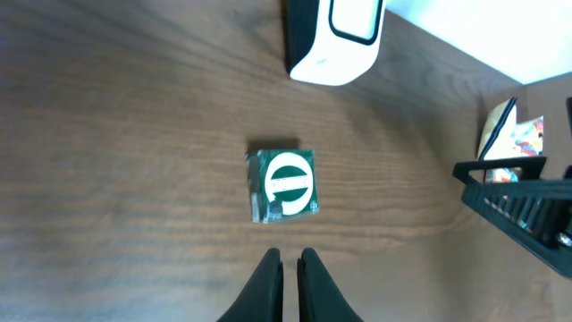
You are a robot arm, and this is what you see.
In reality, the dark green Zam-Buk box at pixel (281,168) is 6.6 cm wide.
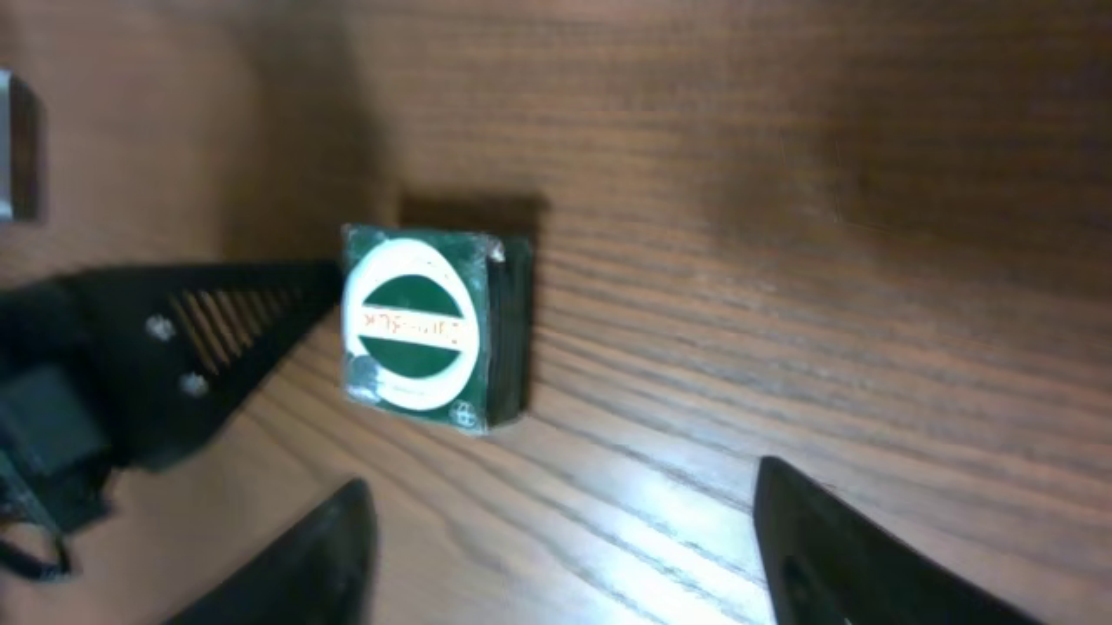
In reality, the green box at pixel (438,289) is 6.5 cm wide.
